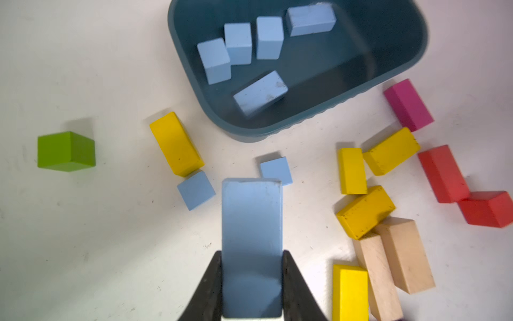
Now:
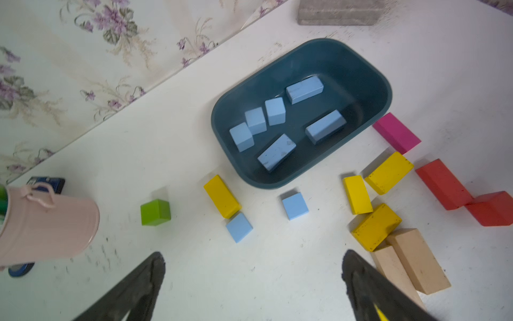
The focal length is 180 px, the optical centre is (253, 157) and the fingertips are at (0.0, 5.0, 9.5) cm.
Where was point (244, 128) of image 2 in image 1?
[221, 48]
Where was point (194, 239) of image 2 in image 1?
[129, 198]
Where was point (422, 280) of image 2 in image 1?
[408, 278]
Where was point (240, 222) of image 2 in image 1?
[198, 184]
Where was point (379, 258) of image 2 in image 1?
[363, 247]
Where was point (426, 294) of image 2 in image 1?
[407, 293]
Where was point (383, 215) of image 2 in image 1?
[377, 199]
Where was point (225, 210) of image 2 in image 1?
[179, 165]
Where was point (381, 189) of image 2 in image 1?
[380, 169]
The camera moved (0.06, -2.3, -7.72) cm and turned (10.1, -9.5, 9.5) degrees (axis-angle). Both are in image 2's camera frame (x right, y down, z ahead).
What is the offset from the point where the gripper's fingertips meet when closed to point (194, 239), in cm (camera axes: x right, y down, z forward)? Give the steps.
In image 1: (129, 198)
Lens distortion: small
With the camera's turn undone = (129, 198) rotated by (-10.1, 9.5, -9.5) degrees = (173, 245)
Shift in x = 173 − 194 = -21 px
Pixels from centre = 173 − 253 = -80 px
Depth = (focal length × move right − pixels from centre × move ahead) ÷ shift = (180 × 0.06 − (-80) × (-7.72)) ÷ (-21) = (10.8 − 617.6) ÷ (-21) = -606.8 ÷ (-21) = 28.9 cm
Right of the camera ≈ -9.4 cm
Down from the camera ≈ 12.3 cm
Offset = (right, down, depth) − fingertips = (-9.4, 12.3, 28.9) − (0.0, 5.0, 9.5) = (-9.4, 7.3, 19.4) cm
Between the fingers? no
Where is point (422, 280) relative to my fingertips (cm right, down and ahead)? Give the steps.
In image 1: (408, 278)
Lens distortion: small
With the camera's turn undone = (408, 278) rotated by (-10.1, 9.5, -9.5) degrees = (533, 323)
Shift in x = 533 − 422 = 111 px
Pixels from centre = 533 − 253 = 280 px
Depth = (focal length × move right − pixels from centre × move ahead) ÷ shift = (180 × 0.06 − 280 × (-7.72)) ÷ 111 = (10.8 − (-2161.6)) ÷ 111 = 2172.4 ÷ 111 = 19.6 cm
Right of the camera ≈ 18.4 cm
Down from the camera ≈ 12.5 cm
Offset = (right, down, depth) − fingertips = (18.4, 12.5, 19.6) − (0.0, 5.0, 9.5) = (18.4, 7.5, 10.1) cm
Between the fingers? no
